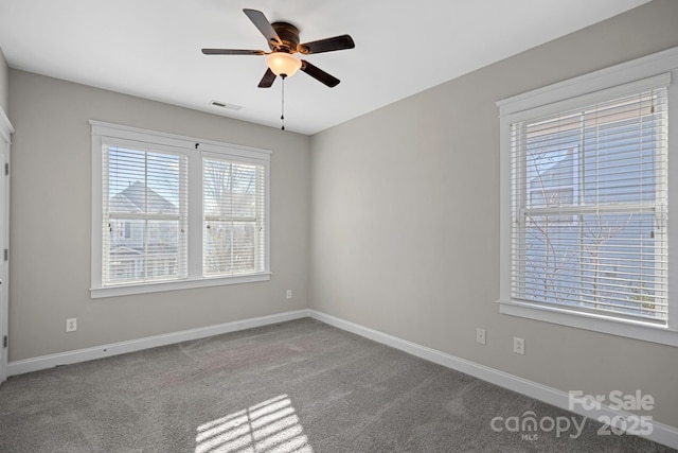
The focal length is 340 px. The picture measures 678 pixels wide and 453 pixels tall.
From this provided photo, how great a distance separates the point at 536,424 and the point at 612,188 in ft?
5.58

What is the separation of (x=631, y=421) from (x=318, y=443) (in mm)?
2040

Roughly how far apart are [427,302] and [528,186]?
4.83ft

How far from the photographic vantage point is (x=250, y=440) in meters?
2.19

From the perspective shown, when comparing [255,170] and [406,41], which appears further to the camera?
[255,170]

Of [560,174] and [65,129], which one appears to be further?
[65,129]

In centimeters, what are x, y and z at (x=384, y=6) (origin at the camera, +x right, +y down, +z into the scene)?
(29, -143, 225)

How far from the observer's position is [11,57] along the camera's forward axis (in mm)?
2889

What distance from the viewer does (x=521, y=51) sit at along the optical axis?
2.79 m

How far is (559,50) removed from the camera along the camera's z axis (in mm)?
2594

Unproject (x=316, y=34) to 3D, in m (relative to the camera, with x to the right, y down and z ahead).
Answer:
(-0.17, -1.42, 2.55)

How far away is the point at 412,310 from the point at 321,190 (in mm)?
2197

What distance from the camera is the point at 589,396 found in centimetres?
242

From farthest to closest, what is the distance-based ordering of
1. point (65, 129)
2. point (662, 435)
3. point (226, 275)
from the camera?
1. point (226, 275)
2. point (65, 129)
3. point (662, 435)

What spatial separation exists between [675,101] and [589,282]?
1.25 m

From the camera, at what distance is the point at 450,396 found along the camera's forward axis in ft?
8.97

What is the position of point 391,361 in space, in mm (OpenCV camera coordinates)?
(527, 1352, 3453)

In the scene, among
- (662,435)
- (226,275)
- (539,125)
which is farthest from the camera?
(226,275)

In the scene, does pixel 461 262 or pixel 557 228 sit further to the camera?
pixel 461 262

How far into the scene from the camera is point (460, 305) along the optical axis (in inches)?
127

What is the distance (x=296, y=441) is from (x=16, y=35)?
11.6ft

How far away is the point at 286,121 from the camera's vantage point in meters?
4.58

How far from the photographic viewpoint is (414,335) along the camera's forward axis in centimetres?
364
